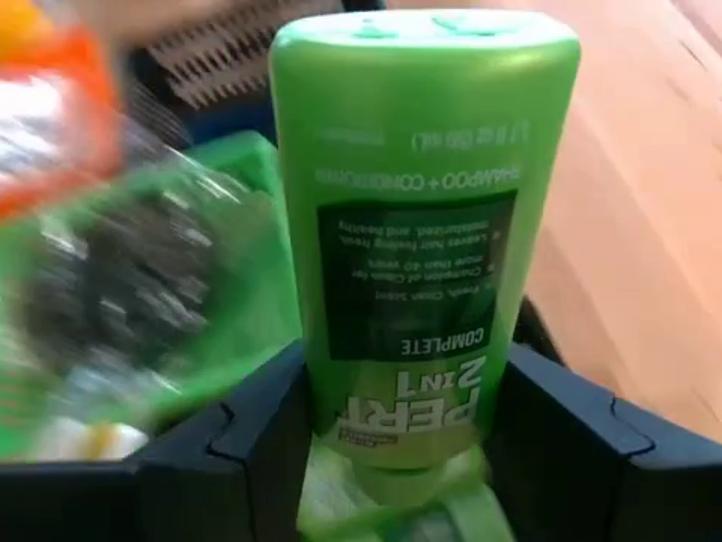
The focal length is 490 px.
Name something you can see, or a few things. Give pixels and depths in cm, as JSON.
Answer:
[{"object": "green shampoo bottle", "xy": [414, 226], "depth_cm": 6.2}]

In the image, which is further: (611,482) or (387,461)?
(387,461)

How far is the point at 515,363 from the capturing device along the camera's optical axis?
3.48 inches

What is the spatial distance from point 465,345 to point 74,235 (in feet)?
0.697

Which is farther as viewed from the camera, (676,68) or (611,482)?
(676,68)

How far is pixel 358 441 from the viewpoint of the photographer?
8.5cm

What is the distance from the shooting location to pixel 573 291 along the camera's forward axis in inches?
9.31

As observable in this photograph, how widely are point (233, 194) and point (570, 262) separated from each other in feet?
0.563

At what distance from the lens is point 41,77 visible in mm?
286

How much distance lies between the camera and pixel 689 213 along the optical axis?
0.800 ft

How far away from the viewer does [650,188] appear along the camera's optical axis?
0.252m

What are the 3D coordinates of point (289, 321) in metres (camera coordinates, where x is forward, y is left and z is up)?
(0.249, 0.037, -0.026)

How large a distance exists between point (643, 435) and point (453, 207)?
39mm

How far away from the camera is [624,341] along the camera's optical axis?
22.3 cm

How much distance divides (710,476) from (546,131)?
41 mm

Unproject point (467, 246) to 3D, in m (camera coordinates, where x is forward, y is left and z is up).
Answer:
(0.064, -0.014, 0.003)

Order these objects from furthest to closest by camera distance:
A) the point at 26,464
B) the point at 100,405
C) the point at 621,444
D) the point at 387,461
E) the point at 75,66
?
the point at 75,66 > the point at 100,405 > the point at 387,461 > the point at 621,444 > the point at 26,464

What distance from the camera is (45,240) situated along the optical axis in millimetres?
221
